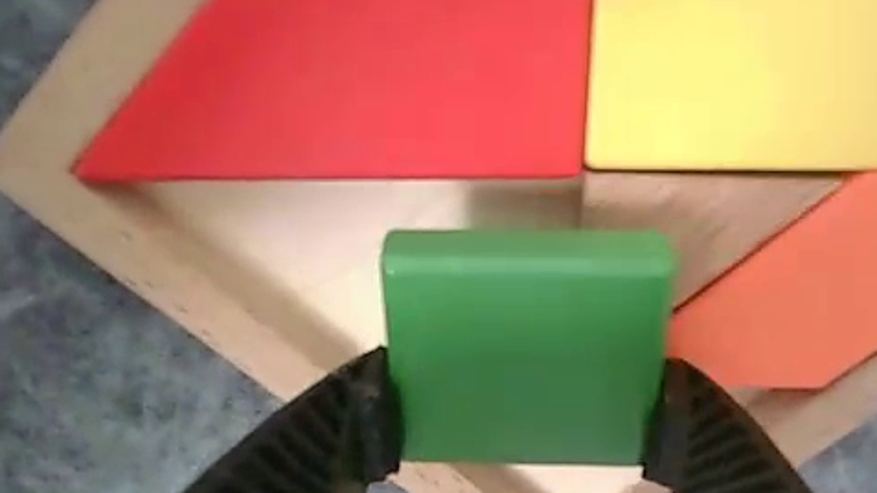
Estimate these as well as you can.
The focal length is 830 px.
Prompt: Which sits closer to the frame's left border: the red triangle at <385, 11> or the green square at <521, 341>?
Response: the red triangle

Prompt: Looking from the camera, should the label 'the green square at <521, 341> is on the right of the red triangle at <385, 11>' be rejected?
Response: no

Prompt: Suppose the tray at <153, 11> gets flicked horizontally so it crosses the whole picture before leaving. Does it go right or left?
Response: right

